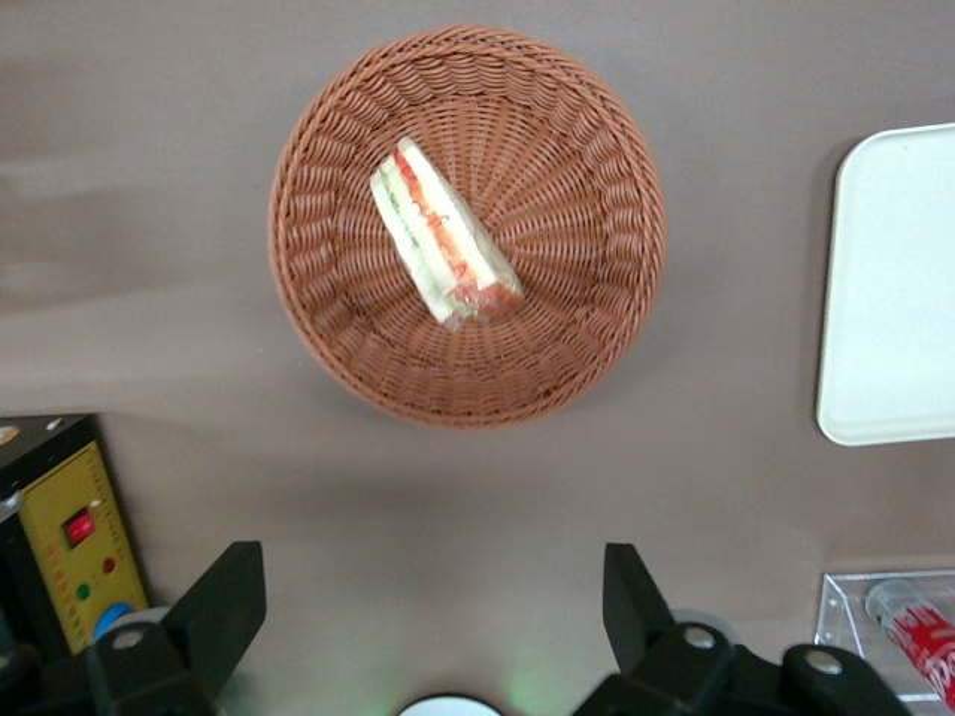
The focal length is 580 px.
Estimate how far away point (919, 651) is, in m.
0.51
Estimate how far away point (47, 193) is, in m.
0.48
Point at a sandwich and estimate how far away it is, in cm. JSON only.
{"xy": [443, 237], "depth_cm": 37.8}
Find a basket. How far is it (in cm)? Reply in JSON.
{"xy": [597, 330], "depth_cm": 45.9}
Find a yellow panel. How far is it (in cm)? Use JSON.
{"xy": [82, 539], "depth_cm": 51.2}
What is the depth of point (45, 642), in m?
0.47
